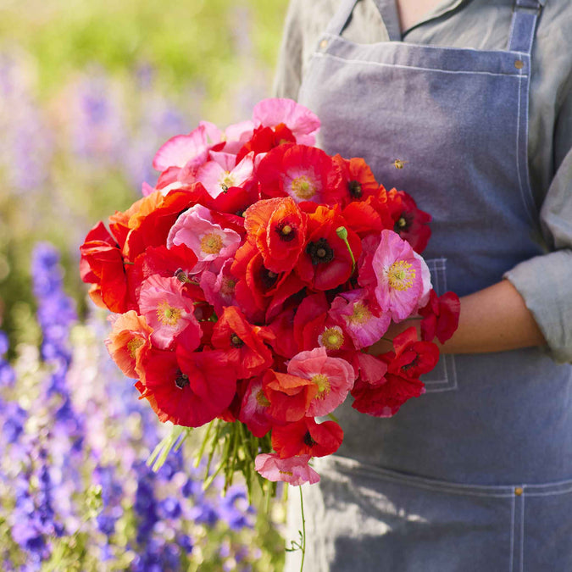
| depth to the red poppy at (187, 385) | 80.5 centimeters |
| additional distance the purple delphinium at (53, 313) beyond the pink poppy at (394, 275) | 73.7 centimeters |
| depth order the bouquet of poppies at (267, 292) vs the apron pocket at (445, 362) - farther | the apron pocket |
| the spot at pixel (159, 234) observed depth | 84.3 centimeters |
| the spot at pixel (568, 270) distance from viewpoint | 92.4 centimeters |
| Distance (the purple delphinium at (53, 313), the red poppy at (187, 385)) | 80.0 centimeters |
